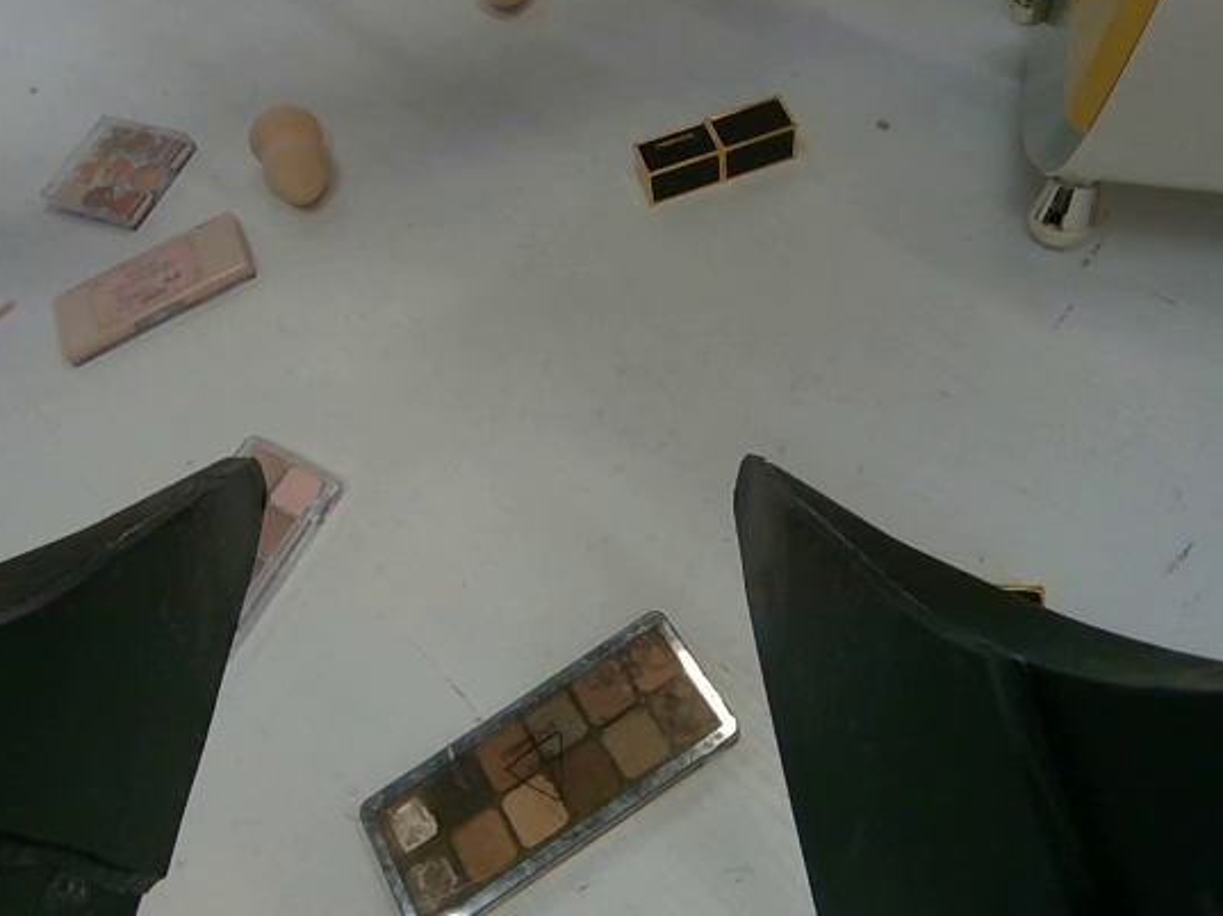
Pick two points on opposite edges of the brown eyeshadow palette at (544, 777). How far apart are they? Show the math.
Real span ≈ 13.2 cm
Endpoints: (388, 881), (703, 672)
Apparent span = √((703 − 388)² + (881 − 672)²) = 378 px
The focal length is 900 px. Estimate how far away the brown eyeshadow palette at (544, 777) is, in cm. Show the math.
Depth = focal length × real span ÷ apparent span = 900 × 13.2 ÷ 378 = 31.4 cm
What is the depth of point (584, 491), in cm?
36.8
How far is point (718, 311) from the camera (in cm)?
39.8
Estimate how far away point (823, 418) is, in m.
0.363
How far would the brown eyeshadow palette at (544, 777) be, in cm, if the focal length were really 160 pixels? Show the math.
Depth = focal length × real span ÷ apparent span = 160 × 13.2 ÷ 378 = 5.6 cm
